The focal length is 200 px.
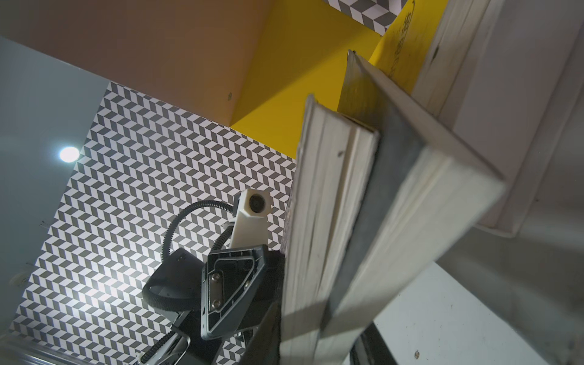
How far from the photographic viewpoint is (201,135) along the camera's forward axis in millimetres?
612

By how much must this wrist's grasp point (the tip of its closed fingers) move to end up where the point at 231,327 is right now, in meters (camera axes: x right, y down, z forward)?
(-0.054, 0.059, 0.074)

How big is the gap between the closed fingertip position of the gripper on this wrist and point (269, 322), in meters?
0.03

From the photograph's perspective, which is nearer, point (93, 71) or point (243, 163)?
point (93, 71)

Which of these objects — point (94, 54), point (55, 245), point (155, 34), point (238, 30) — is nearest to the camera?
point (94, 54)

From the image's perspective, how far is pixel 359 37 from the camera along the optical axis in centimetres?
29.4

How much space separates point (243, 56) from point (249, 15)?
0.139 feet

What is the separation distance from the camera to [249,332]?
72mm

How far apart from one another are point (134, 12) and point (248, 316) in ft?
0.71

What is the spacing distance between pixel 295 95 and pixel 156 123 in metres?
0.51

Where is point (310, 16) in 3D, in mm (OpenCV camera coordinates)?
(21, -227, 294)

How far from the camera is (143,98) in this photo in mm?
595

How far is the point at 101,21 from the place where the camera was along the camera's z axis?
0.383 ft

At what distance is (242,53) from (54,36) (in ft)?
0.65

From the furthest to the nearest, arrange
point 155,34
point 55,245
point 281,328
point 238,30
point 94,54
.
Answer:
point 55,245 → point 238,30 → point 155,34 → point 94,54 → point 281,328

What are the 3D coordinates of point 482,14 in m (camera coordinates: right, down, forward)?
(0.073, -0.063, 0.080)

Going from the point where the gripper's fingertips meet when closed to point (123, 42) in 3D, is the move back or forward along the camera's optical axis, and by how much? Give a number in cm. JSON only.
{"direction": "forward", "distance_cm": 3.6}

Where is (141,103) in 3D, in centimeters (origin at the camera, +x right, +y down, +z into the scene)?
(-44.9, -22.4, 59.4)

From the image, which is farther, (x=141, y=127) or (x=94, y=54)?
(x=141, y=127)

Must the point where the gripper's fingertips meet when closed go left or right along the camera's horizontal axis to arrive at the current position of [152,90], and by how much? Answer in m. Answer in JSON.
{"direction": "left", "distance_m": 0.115}

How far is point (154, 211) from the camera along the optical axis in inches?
23.92

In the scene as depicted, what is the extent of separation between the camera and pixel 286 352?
0.214 ft

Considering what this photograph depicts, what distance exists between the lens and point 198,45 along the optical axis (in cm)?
19.2

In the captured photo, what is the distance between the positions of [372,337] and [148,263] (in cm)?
73.8

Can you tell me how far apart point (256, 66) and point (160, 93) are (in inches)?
6.64

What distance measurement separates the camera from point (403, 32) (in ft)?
0.46

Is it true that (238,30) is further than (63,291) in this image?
No
